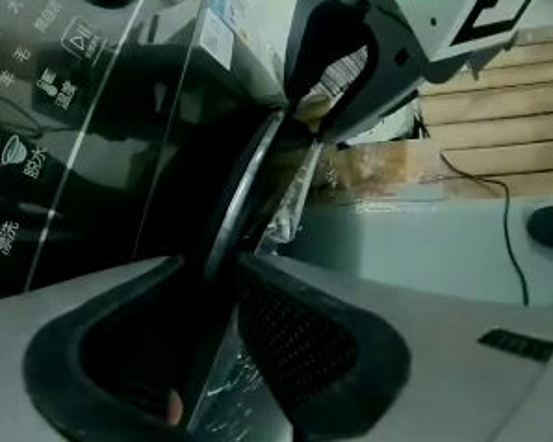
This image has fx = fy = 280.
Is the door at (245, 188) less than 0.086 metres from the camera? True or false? False.
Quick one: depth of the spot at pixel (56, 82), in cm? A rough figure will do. 7 centimetres.
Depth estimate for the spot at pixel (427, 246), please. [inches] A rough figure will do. 30 inches.
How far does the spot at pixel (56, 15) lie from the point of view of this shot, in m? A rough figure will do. 0.06 metres.
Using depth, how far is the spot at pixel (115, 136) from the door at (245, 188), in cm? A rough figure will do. 6 centimetres.
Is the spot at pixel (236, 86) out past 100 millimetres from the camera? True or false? True.
